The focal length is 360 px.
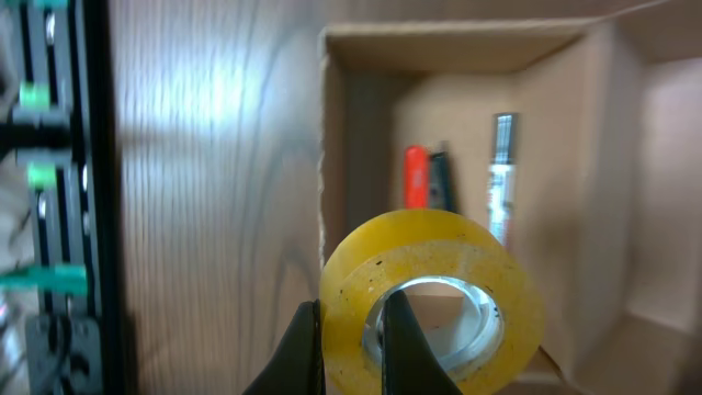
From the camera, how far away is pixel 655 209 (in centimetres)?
27.1

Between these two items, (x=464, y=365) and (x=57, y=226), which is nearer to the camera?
(x=464, y=365)

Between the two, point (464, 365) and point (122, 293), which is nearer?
point (464, 365)

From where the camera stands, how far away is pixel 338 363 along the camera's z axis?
3.46 inches

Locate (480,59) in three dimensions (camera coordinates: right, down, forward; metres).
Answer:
(0.085, -0.088, 0.227)

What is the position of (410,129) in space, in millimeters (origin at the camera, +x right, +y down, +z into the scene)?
(49, -52, 279)

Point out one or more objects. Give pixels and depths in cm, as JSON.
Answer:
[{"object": "yellow tape roll", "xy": [439, 241], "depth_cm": 8.4}, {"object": "white marker", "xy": [502, 164], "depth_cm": 27.6}]

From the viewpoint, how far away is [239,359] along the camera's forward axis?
32.1 cm

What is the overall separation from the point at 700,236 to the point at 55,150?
510 mm

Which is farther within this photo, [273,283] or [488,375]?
[273,283]

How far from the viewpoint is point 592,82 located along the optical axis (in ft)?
0.594

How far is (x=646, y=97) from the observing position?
26.0 centimetres

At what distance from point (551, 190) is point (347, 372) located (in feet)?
0.634

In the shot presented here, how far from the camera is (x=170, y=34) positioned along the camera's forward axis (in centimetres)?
28.5

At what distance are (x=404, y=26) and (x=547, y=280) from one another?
177 mm

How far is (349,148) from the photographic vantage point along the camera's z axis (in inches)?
11.23

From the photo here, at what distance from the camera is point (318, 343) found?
0.083 m

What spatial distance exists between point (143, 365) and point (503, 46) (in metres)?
0.394
